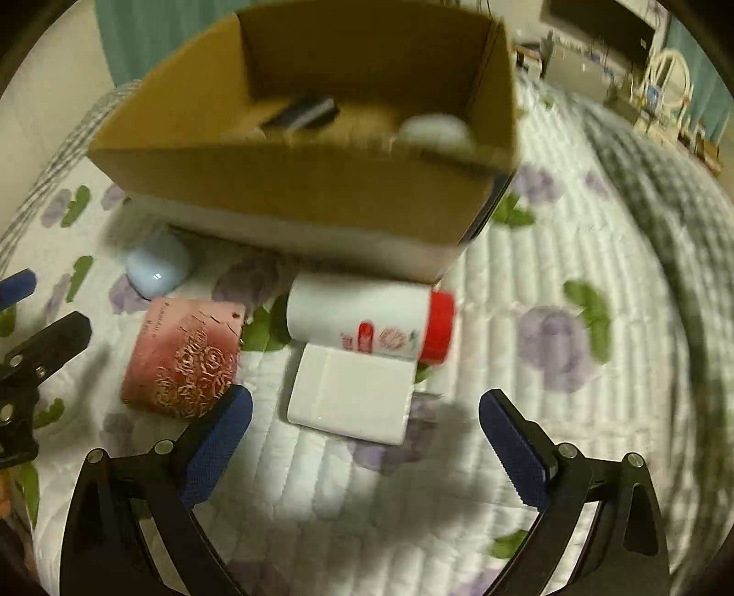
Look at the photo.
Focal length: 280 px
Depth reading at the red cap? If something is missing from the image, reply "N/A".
11.8 cm.

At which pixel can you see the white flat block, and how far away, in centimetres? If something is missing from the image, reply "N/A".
(351, 394), 12.1 cm

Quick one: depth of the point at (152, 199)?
11.9 cm.

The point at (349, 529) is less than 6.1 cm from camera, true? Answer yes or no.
No.

